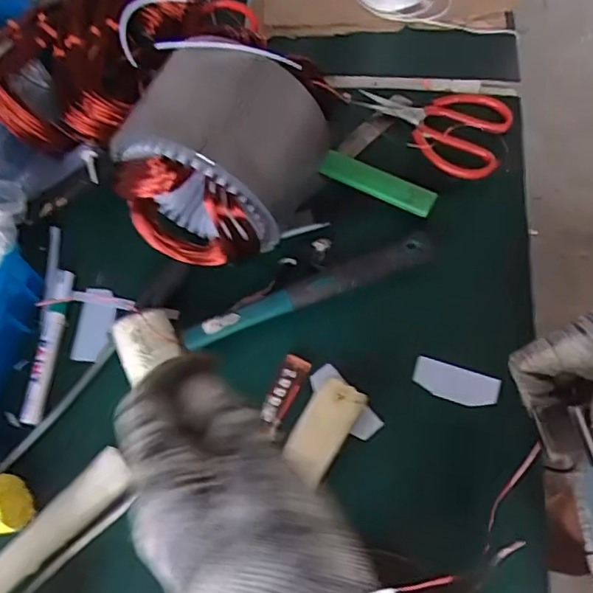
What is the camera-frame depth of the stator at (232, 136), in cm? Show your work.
Edges: (218, 35), (218, 266)
Physical size parallel to the image plane: about 19.3 cm
Size in pixels = 266 - 35 = 231 px
Focal length: about 570 px
Depth = focal length * physical size / size in pixels = 570 * 19.3 / 231 = 47.6 cm
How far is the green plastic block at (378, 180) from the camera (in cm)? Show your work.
Edges: (324, 161), (433, 207)
Physical size parallel to the image plane: about 11.3 cm
Size in pixels = sqrt((433 - 324)^2 + (207 - 161)^2) = 118 px
Depth = focal length * physical size / size in pixels = 570 * 11.3 / 118 = 54.6 cm
